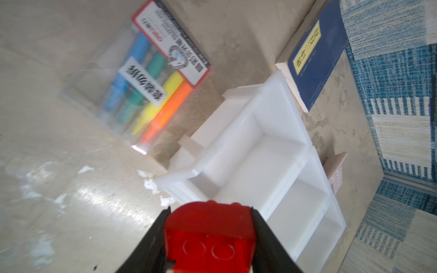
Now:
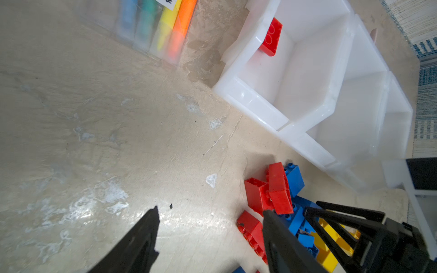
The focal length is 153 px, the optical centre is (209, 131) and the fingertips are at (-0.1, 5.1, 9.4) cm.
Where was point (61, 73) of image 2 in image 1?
[27, 135]
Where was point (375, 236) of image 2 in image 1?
out of view
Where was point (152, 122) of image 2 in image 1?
[104, 192]
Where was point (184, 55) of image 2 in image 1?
[159, 137]
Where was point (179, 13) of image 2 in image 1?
[162, 110]
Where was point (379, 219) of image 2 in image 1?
out of view
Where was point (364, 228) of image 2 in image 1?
out of view
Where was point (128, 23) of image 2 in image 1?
[110, 108]
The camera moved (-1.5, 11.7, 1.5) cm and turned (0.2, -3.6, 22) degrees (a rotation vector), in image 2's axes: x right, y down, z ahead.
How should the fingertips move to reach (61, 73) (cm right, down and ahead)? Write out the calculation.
Match in image 1: (27, 135)
Lens distortion: small
Without the rotation = (27, 135) rotated by (-0.2, 3.6, -22) degrees = (62, 197)
Disparity in y = 197 − 73 = 124 px
Pixels from centre = 197 − 131 = 66 px
Depth = (focal length × move down − pixels from centre × move ahead) ÷ disparity = (153 × 11.7 − 66 × 1.5) ÷ 124 = (1790.1 − 99) ÷ 124 = 1691.1 ÷ 124 = 13.6 cm
Right of the camera ≈ -13.1 cm
Down from the camera ≈ -4.8 cm
From the fingertips = (right, down, depth) − fingertips = (-13.1, -4.8, 13.6) − (-0.1, 5.1, 9.4) = (-13.0, -9.9, 4.2) cm
If I closed now, would that point be between the fingertips? no
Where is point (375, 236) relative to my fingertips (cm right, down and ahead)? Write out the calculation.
Match in image 1: out of view, so can't triangulate
Depth ≈ 16.2 cm
Right of the camera ≈ 17.5 cm
Down from the camera ≈ 10.3 cm
From the fingertips = (right, down, depth) − fingertips = (17.5, 10.3, 16.2) − (-0.1, 5.1, 9.4) = (17.6, 5.2, 6.8) cm
If I closed now, would that point be between the fingertips? no
